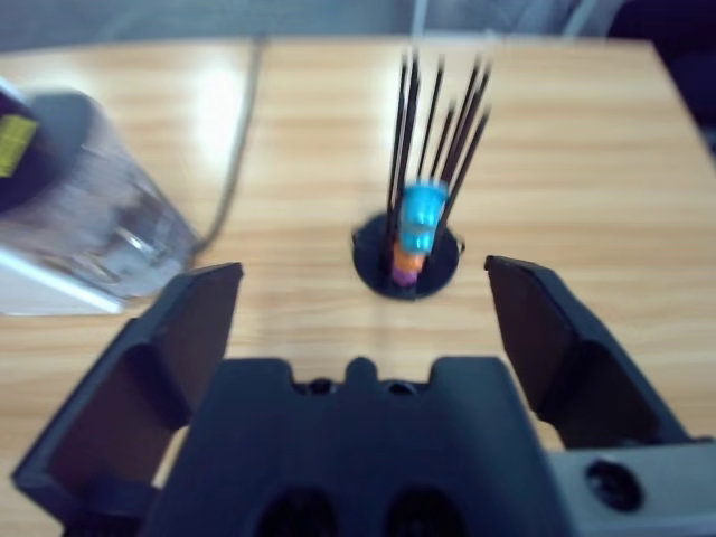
<question>need distance the point at x=119, y=254 to the black capsule stand at pixel x=374, y=254</question>
<answer>Between the point at x=119, y=254 and the black capsule stand at pixel x=374, y=254, the distance is 217 millimetres.</answer>
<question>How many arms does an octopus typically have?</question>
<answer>An octopus typically has eight arms.</answer>
<question>What is the depth value of the point at x=590, y=188?</question>
<answer>The z-distance from the camera to the point at x=590, y=188 is 388 millimetres.</answer>
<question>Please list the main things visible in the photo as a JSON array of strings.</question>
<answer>["gripper", "stand with thin rods", "small stacked cup-like pieces", "table surface", "cable", "blurry machine-like object"]</answer>
<question>How far from the camera would you say the point at x=404, y=241 is?</question>
<answer>The point at x=404, y=241 lies at roughly 247 millimetres from the camera.</answer>
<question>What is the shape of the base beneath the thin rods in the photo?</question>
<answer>The base is round, like a disc.</answer>
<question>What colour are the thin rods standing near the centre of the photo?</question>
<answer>The thin rods are black.</answer>
